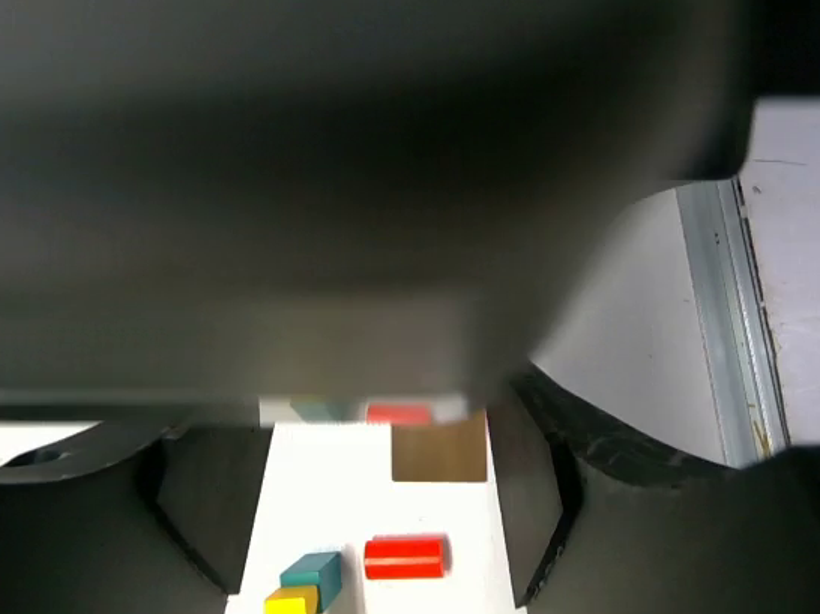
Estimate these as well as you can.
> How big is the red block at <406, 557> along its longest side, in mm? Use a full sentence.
The span of the red block at <406, 557> along its longest direction is 54 mm.
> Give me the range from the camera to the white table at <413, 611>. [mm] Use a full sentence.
Relative to the camera, the white table at <413, 611> sits at a depth of 388 mm.
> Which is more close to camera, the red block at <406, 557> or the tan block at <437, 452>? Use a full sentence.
Comparing the red block at <406, 557> and the tan block at <437, 452>, the smaller distance from the camera belongs to the tan block.
